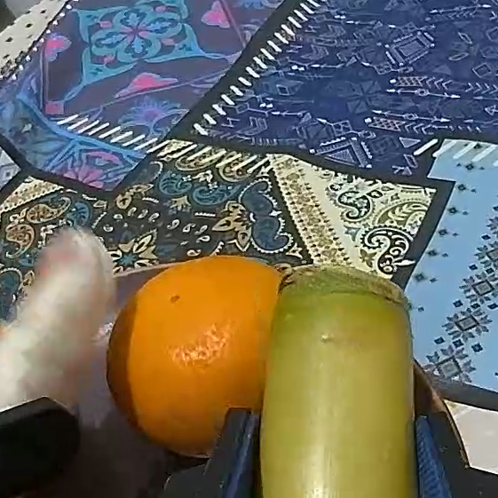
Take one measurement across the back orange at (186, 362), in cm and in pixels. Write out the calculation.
Real span ≈ 5.7 cm
Edges: (173, 452), (203, 257)
Apparent span = sqrt((203 - 173)^2 + (452 - 257)^2) = 197 px
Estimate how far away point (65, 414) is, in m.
0.102
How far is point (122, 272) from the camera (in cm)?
23.4
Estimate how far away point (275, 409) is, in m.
0.109
